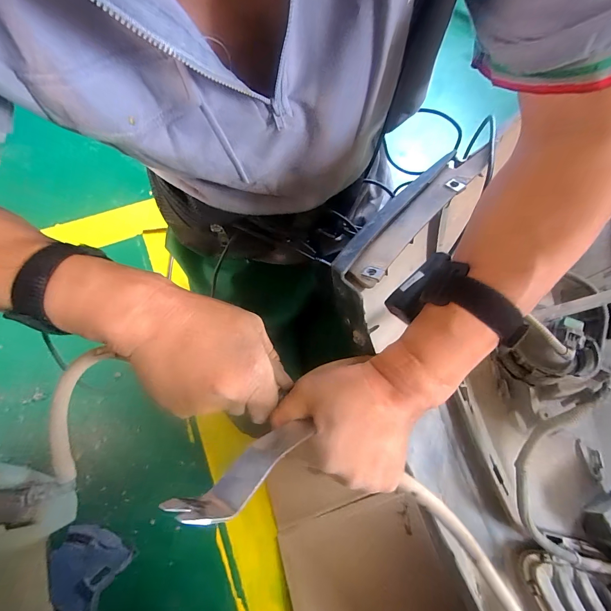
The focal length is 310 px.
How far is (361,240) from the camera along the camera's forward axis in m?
0.282

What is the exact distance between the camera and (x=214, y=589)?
52.4 centimetres

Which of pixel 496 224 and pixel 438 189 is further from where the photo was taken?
pixel 438 189

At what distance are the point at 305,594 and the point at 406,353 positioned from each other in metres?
0.527

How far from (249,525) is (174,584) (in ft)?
0.472

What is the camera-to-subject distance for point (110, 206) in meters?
0.904

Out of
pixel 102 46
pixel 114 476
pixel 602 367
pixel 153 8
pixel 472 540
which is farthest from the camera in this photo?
pixel 114 476

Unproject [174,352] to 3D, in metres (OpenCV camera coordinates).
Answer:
(-0.091, 0.033, 0.216)

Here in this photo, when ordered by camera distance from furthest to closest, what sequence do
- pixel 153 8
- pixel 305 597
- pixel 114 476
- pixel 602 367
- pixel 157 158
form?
pixel 114 476, pixel 305 597, pixel 602 367, pixel 157 158, pixel 153 8

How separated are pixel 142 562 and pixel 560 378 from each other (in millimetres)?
711

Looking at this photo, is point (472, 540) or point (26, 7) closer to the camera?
point (26, 7)

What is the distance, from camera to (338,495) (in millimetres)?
549

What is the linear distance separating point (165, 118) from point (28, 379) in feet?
2.410

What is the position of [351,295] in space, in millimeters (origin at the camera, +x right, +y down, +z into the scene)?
(39, -9, 259)

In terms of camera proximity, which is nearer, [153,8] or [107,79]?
[153,8]

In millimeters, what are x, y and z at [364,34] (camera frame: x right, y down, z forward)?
(37, -170, 194)

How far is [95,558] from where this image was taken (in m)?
0.450

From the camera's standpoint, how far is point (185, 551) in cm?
55.3

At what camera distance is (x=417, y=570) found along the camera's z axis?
0.528 m

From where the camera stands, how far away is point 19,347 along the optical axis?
2.319 feet

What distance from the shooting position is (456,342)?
21.8 cm

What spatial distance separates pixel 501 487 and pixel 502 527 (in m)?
0.068

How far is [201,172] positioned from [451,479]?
55.3 cm
